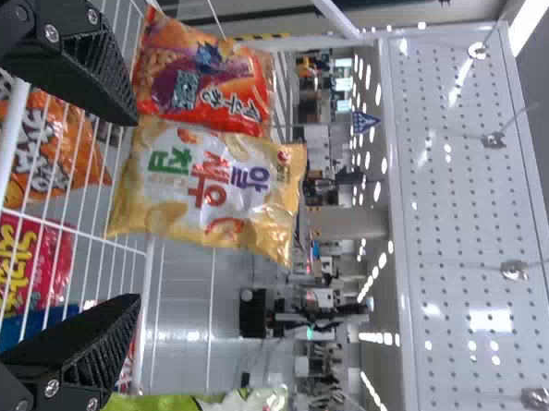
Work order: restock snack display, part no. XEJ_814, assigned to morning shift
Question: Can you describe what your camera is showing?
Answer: A sideways view of colorful snack bags with Korean lettering by a white wire rack, with black gripper fingers at the left, a white perforated panel at the right and a cluttered, brightly lit room behind.

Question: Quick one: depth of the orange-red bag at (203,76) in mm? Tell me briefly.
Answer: 511 mm.

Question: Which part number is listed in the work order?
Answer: XEJ_814

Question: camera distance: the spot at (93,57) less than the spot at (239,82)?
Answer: Yes.

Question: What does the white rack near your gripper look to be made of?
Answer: White-coated metal wire

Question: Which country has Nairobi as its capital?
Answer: Kenya

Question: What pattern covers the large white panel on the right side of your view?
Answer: Rows of small holes

